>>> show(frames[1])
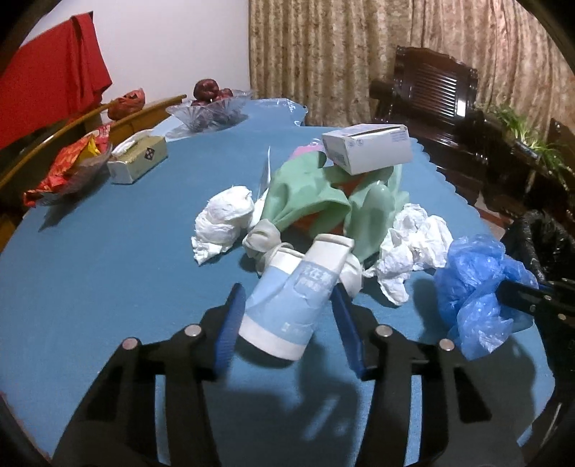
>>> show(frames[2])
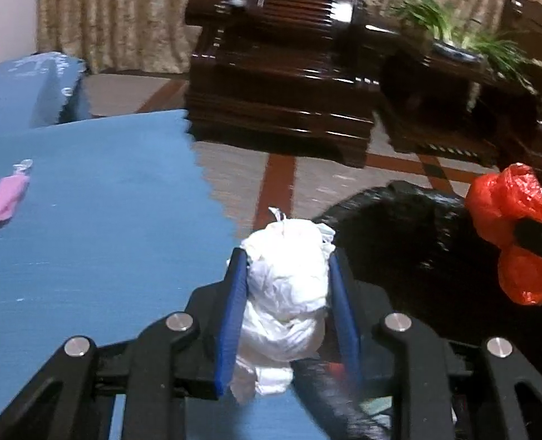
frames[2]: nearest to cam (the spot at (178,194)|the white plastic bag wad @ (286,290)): The white plastic bag wad @ (286,290).
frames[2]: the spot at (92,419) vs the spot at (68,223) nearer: The spot at (92,419).
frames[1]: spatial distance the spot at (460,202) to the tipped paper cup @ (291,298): 33.0 cm.
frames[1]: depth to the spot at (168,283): 18.5 cm.
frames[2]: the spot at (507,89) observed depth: 129.2 cm.
